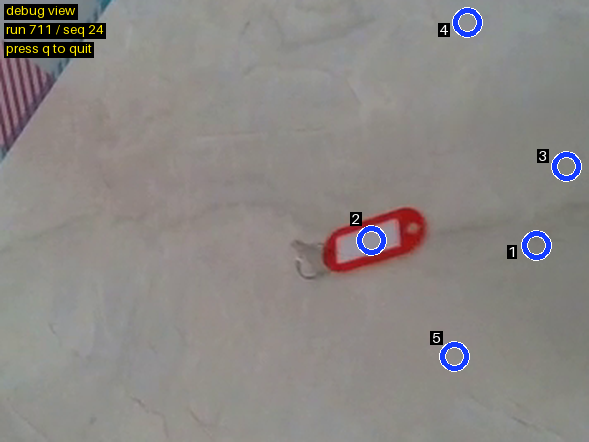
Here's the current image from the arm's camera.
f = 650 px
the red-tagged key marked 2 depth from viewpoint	28 centimetres
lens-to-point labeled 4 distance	31 centimetres
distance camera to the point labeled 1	24 centimetres
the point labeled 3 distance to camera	25 centimetres
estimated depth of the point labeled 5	24 centimetres
